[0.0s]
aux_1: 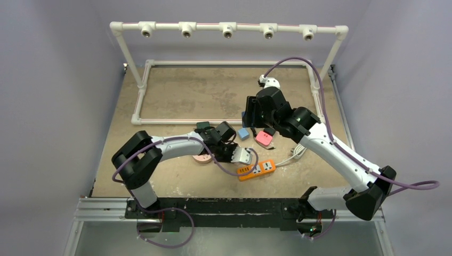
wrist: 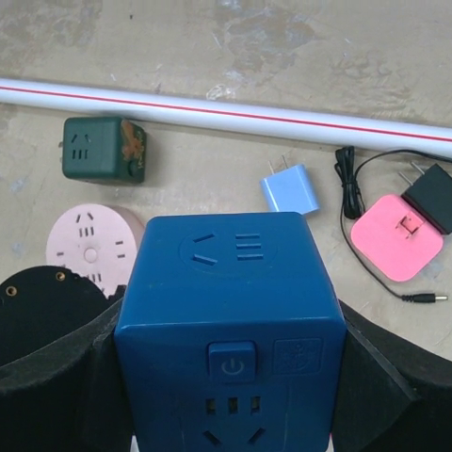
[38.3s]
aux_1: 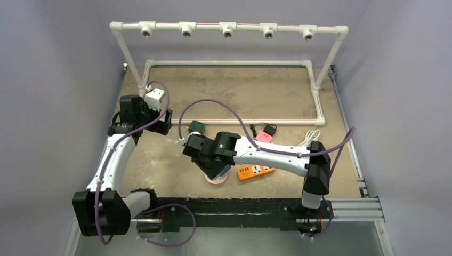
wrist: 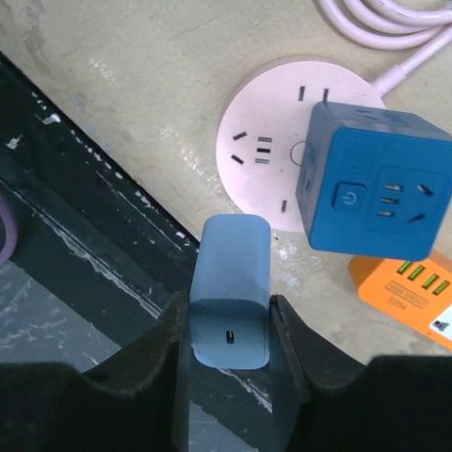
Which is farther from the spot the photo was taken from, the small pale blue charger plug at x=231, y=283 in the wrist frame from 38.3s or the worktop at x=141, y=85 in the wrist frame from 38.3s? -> the worktop
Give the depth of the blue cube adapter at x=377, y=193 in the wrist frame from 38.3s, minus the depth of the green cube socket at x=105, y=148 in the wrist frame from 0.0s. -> -7.1 inches
